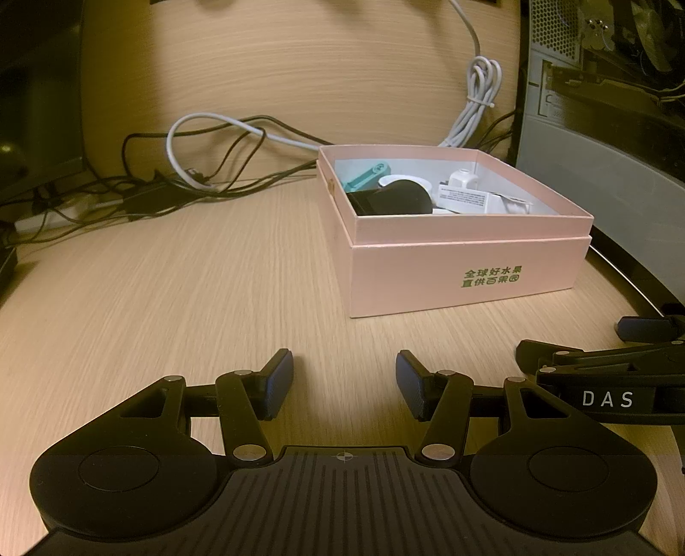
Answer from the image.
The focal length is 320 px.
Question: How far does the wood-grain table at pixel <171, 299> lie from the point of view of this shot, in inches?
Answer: Approximately 8.6 inches.

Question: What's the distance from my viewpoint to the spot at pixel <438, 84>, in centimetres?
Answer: Approximately 38.5 centimetres.

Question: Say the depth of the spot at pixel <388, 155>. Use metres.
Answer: Approximately 0.340 metres.

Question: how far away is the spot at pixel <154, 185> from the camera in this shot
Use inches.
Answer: Approximately 13.9 inches.

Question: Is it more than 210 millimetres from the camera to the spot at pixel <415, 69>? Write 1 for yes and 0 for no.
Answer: 1

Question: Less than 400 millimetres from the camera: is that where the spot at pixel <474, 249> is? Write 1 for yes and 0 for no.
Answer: 1

